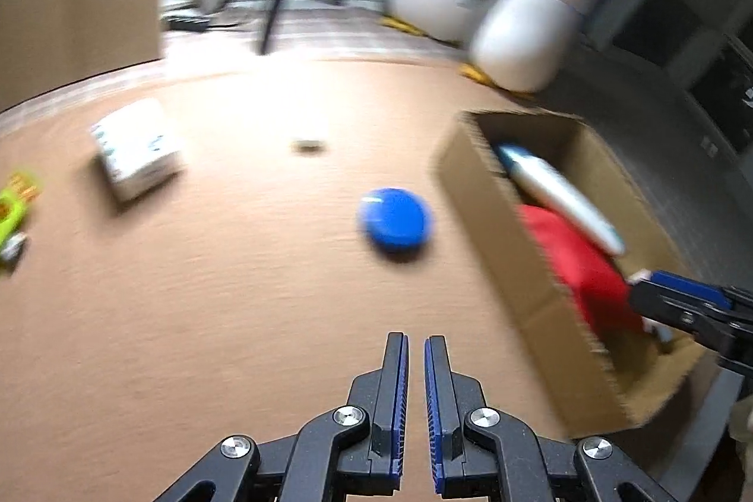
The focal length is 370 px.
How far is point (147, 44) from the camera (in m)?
0.260
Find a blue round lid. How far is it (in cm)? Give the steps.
Pixel: (395, 219)
Opposite edges: (360, 219), (430, 219)
Span in pixels = 430 − 360 = 70 px
Real span ≈ 5.2 cm
Distance from the camera = focal length × real span / span in pixels = 370 × 5.2 / 70 = 27.5 cm
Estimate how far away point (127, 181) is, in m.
0.189
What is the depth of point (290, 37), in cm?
36.4
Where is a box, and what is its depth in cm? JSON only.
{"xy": [613, 385], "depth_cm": 18.5}
